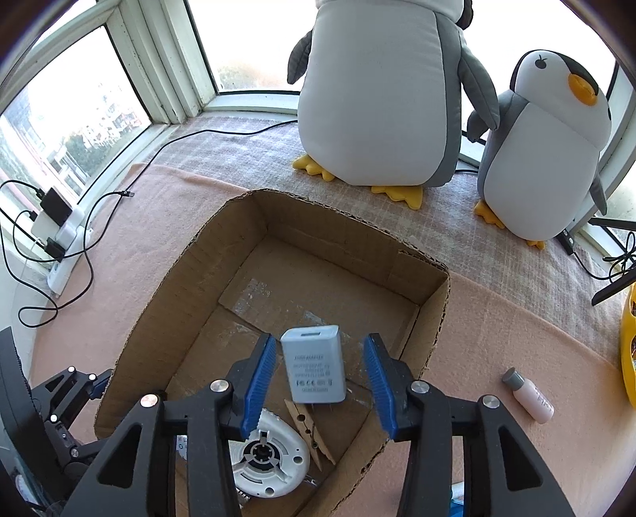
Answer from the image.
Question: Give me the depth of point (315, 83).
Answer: 17.4 cm

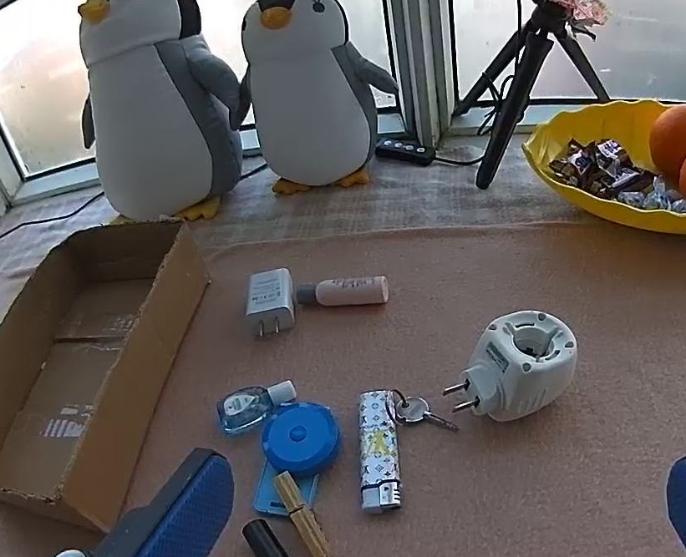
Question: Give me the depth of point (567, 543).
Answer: 23.5 cm

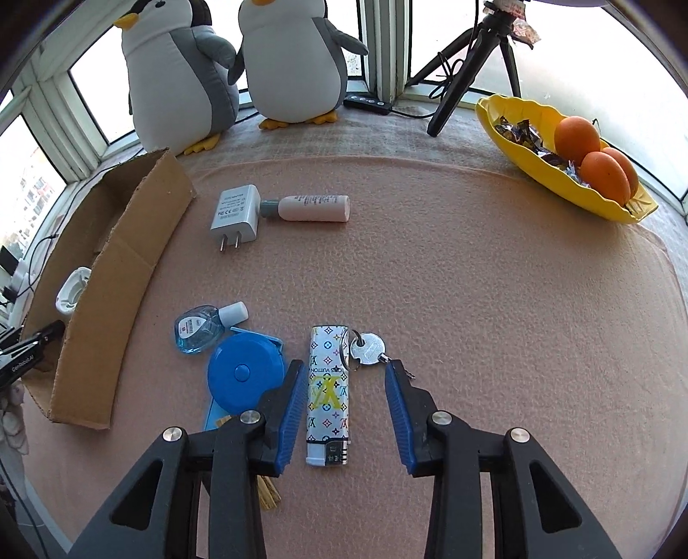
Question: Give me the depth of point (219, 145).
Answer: 28.8 cm

